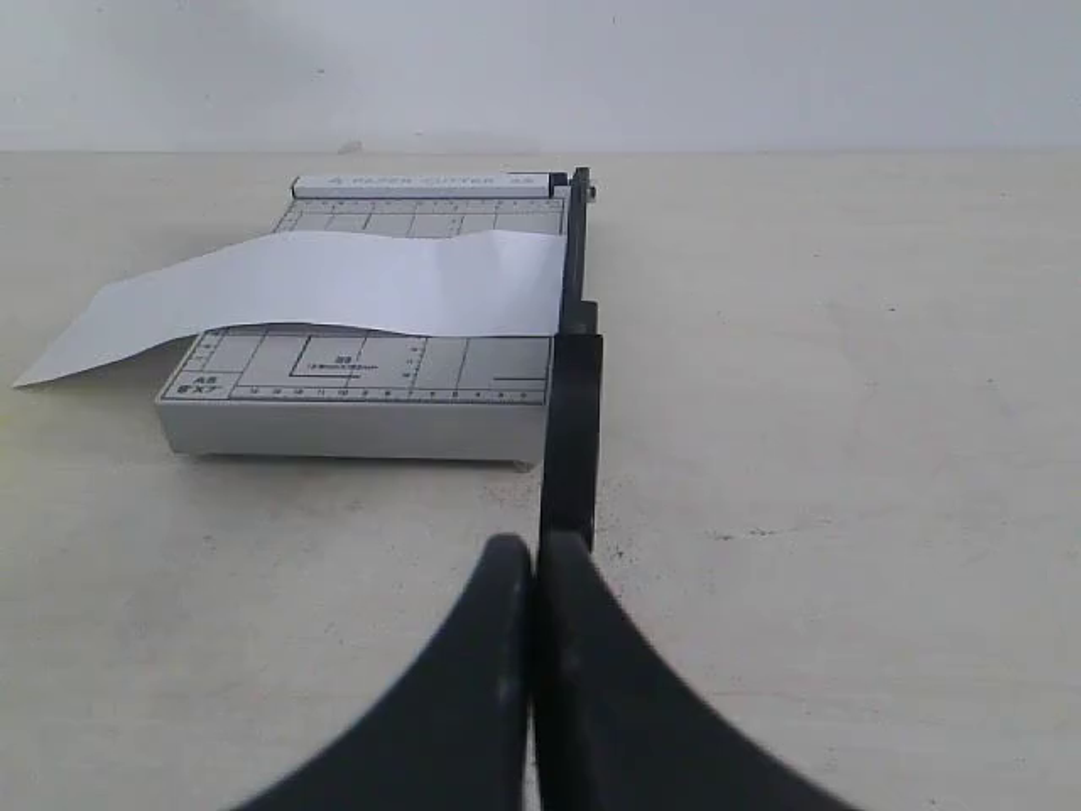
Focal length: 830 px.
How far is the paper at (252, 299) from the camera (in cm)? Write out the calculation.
Actual span ≈ 28.2 cm
Edges: (79, 316), (561, 269)
Span in the image = √((561 − 79)² + (316 − 269)²) = 484 px
Distance from the camera = focal length × actual span / span in the image = 830 × 28.2 / 484 = 48.4 cm
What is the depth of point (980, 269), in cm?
50.1
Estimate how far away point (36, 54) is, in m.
0.654
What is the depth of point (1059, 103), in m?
0.601
